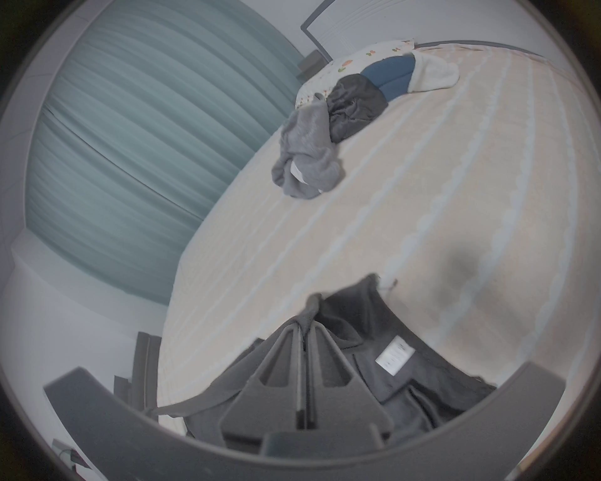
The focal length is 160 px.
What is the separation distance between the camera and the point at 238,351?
24.8 centimetres

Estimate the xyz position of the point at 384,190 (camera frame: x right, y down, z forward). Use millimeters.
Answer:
(118, -69, 206)

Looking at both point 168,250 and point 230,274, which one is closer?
point 230,274

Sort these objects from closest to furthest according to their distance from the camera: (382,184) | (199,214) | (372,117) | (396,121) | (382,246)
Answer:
(382,246) < (382,184) < (396,121) < (372,117) < (199,214)

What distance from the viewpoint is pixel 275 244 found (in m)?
0.318

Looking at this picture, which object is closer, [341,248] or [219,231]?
[341,248]

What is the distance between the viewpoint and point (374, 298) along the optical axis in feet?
0.492

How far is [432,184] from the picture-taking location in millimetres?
160

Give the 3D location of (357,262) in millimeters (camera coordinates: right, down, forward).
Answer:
(69, 27, 189)

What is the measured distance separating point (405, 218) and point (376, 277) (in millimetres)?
78

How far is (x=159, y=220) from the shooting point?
118.6 centimetres

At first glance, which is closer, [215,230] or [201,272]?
[201,272]

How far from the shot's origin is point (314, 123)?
0.275m

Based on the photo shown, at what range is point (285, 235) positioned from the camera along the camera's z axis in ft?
1.013

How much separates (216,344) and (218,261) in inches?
11.02

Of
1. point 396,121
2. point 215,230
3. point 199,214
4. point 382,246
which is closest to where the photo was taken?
point 382,246

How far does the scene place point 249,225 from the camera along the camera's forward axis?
0.459 m

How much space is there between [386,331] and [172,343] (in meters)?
0.829

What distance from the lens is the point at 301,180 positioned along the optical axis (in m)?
0.321

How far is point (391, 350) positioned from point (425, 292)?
62 millimetres

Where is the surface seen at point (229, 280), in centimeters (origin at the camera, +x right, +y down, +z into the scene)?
(-17.9, 10.3, 38.8)

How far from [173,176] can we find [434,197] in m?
1.558

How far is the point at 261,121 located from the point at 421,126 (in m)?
1.293
